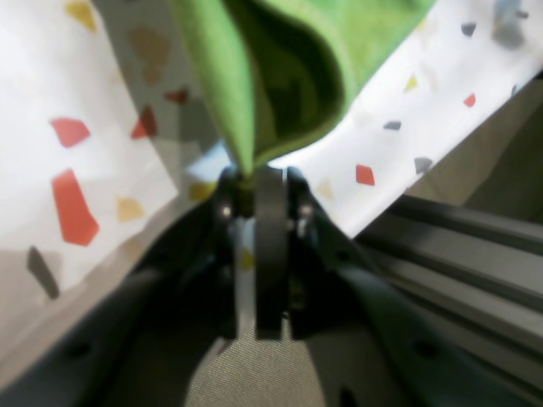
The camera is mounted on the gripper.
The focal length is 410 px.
Operator: Tell me by how much the metal rail at (526, 249) is farther from the camera than point (367, 350). Answer in inches.
Robot: Roughly 4.9 in
Operator: Could you check which is nearer to the camera, point (241, 1) or point (429, 91)?
Robot: Point (241, 1)
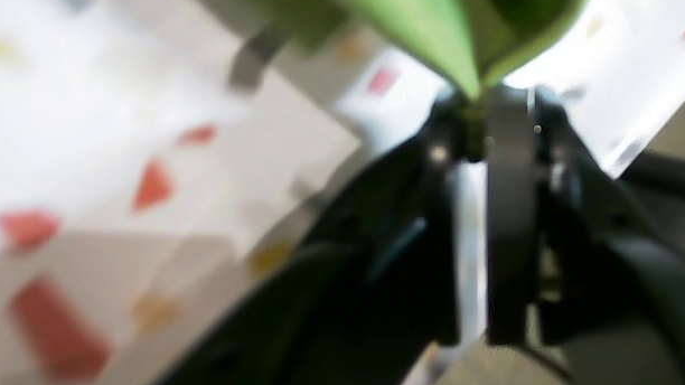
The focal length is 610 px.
Operator: Tell me by how much point (48, 121) is farther from the camera than point (601, 227). Answer in inches.
Robot: Roughly 1.5 in
